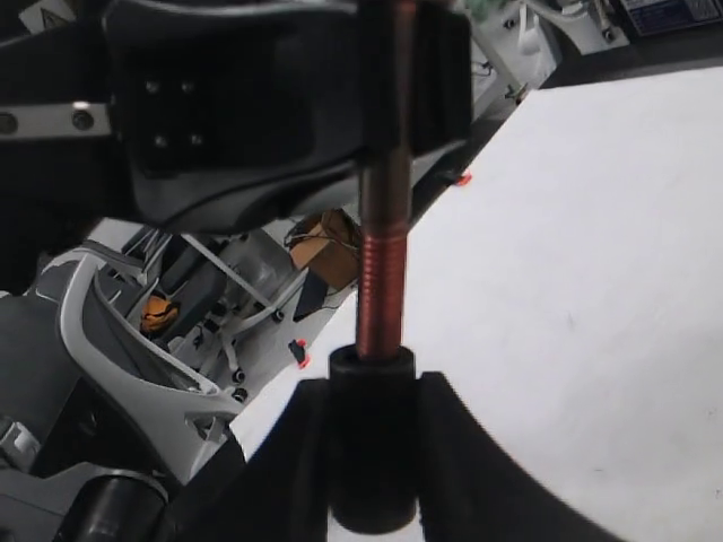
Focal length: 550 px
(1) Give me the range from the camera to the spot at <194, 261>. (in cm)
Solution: 196.3
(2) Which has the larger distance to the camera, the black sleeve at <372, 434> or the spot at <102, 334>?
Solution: spot at <102, 334>
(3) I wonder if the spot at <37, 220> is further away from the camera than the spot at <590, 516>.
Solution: no
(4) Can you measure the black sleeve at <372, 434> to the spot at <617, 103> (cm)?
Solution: 57.3
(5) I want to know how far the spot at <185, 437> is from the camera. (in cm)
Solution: 92.0
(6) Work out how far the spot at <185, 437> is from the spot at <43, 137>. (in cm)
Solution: 87.7
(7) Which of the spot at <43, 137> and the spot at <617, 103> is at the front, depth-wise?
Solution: spot at <43, 137>
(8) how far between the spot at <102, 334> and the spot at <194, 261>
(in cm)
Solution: 107.5
